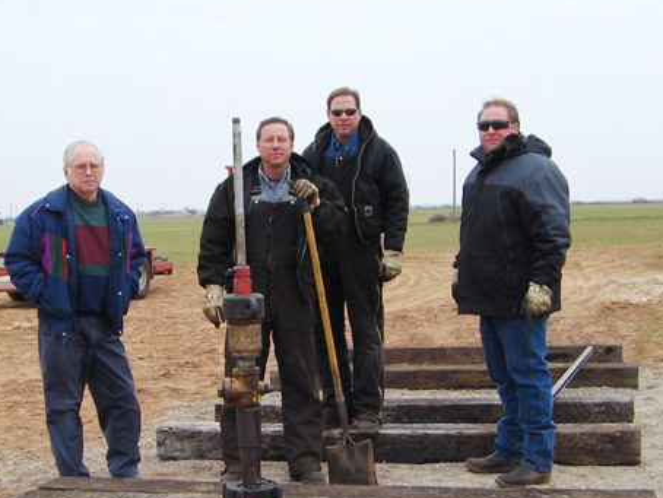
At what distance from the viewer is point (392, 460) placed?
555 cm

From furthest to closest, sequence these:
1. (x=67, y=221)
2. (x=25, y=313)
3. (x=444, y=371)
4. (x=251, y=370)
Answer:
(x=25, y=313)
(x=444, y=371)
(x=67, y=221)
(x=251, y=370)

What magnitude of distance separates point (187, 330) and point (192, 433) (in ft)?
22.2

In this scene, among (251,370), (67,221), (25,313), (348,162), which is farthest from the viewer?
(25,313)

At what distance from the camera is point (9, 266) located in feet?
15.2

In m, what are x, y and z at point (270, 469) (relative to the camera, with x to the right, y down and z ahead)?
(-0.36, 1.31, 5.51)

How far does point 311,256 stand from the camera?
4811 mm

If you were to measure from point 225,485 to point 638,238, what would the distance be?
3167cm

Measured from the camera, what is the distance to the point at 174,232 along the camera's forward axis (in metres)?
60.9

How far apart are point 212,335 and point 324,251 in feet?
22.8

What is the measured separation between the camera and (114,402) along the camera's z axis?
4.98m

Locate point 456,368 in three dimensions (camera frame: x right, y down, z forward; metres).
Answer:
(1.00, 0.96, 7.56)

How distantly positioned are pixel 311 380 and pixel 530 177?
61.2 inches

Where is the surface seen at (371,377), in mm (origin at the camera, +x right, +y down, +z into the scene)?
(238, 766, 5591)

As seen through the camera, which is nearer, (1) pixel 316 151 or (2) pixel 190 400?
(1) pixel 316 151

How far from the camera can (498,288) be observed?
482cm

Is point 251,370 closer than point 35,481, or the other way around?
point 251,370

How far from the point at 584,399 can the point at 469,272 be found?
1.86 m

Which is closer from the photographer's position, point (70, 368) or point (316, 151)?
point (70, 368)

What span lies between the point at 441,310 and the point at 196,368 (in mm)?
5302

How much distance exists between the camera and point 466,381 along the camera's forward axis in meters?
7.53

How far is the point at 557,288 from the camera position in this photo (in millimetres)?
4946

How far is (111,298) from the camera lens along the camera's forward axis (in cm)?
481
